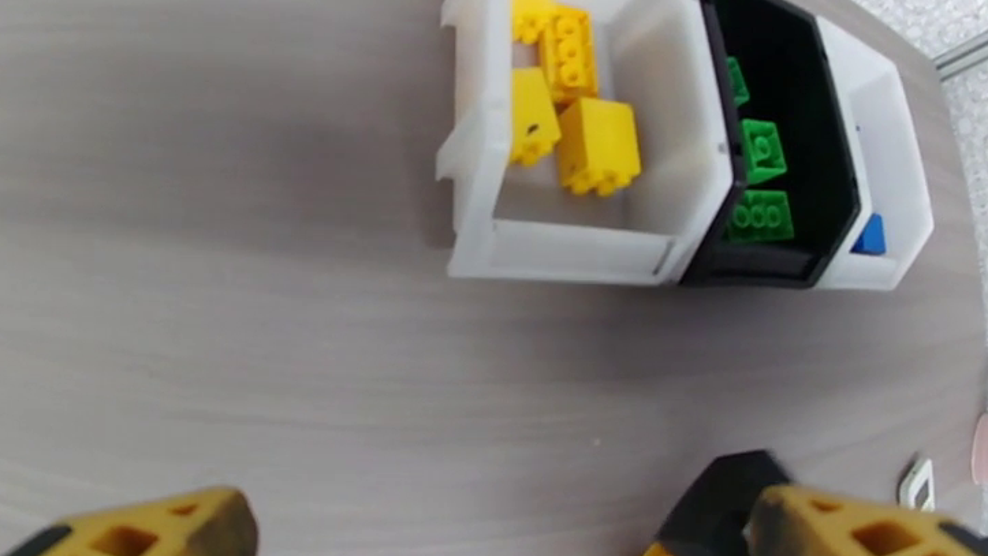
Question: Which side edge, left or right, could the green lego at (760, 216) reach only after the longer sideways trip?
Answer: left

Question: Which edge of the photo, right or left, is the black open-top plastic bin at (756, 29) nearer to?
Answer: right

